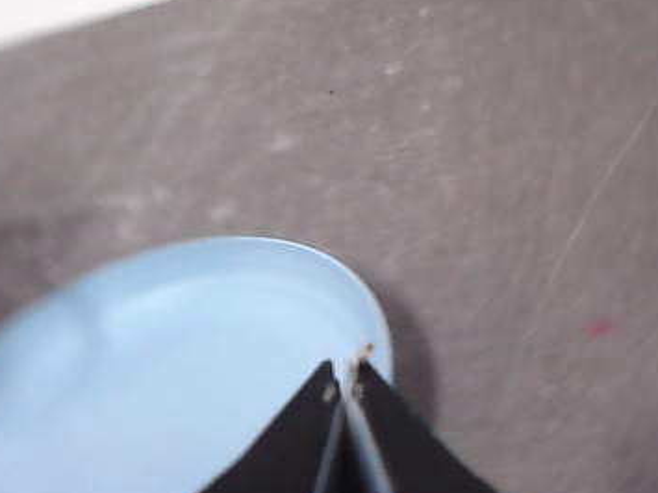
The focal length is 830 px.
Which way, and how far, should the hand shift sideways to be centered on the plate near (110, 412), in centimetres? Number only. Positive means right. -9.3
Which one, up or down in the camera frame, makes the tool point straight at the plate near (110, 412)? down
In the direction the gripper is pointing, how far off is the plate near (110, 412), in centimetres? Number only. 16.7
